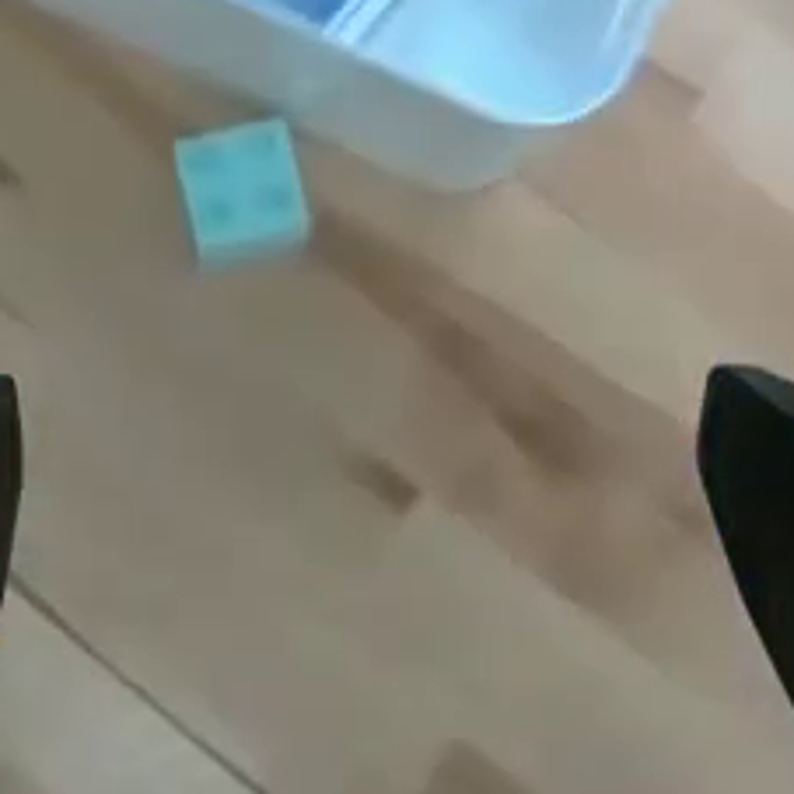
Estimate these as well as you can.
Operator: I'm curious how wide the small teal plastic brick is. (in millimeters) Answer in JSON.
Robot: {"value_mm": 33}
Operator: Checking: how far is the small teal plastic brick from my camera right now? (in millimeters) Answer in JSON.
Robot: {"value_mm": 311}
